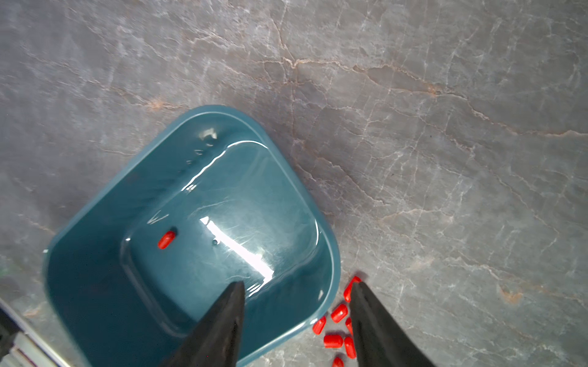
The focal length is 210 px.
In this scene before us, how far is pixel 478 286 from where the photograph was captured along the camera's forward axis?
0.186 m

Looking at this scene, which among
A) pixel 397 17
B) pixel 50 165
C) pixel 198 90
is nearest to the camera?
pixel 397 17

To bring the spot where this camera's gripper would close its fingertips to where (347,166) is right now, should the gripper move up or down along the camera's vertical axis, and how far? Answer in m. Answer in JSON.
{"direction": "up", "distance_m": 0.062}

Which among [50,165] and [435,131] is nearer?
[435,131]

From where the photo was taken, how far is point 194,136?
16.9cm

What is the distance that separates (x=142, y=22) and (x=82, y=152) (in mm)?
155

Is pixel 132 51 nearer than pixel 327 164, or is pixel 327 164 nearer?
pixel 327 164

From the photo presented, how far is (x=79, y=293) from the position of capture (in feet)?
0.661

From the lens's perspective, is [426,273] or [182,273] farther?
[182,273]

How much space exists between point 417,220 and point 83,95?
376 mm

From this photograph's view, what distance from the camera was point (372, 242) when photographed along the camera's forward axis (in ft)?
0.647

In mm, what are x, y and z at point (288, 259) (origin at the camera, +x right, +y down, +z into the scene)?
(-6, 75, 209)

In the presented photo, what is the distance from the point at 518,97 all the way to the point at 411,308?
0.194 metres

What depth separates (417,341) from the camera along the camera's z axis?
19.8cm

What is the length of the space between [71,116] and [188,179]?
164 mm

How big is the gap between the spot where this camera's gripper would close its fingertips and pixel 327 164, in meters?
0.125

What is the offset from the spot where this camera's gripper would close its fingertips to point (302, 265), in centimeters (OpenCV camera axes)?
(0.7, 2.9, 11.0)

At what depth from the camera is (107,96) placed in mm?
228

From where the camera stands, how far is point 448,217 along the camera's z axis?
0.609ft

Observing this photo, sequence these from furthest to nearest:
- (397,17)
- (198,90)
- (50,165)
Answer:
(50,165), (198,90), (397,17)

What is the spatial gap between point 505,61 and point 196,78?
0.275 meters

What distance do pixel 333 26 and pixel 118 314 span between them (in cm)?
34.0

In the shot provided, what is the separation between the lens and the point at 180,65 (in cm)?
21.1

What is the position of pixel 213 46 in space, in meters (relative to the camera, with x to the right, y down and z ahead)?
(-0.080, -0.123, 0.204)

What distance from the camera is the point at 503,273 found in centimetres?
18.3

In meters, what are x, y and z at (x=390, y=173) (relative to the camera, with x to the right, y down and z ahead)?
(0.088, -0.005, 0.190)

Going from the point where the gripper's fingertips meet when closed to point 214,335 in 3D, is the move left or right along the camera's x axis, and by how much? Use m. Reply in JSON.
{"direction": "left", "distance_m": 0.028}
